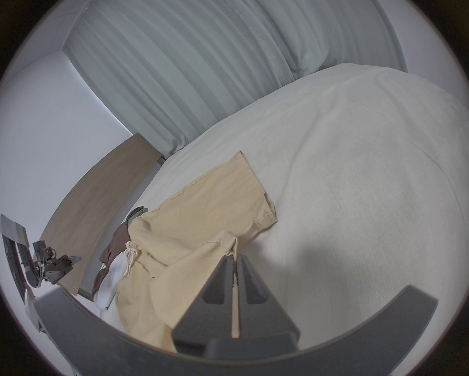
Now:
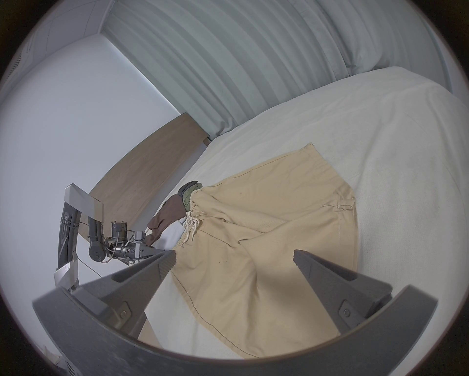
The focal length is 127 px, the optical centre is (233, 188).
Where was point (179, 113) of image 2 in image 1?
[131, 134]
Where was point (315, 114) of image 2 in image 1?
[254, 120]
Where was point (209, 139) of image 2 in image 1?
[164, 159]
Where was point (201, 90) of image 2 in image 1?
[150, 109]
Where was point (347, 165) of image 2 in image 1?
[274, 169]
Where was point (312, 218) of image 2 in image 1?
[205, 251]
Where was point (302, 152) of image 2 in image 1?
[230, 163]
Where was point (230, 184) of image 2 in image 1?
[165, 208]
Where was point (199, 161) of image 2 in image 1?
[151, 183]
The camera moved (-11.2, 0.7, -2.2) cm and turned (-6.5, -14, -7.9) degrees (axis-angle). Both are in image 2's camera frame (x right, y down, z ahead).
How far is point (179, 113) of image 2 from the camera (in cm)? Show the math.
Same point in image 1: (131, 134)
Lens distortion: too large to triangulate
Depth ≈ 127.1 cm
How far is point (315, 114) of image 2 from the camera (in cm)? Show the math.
Same point in image 1: (254, 120)
Lens distortion: too large to triangulate
Depth ≈ 42.7 cm
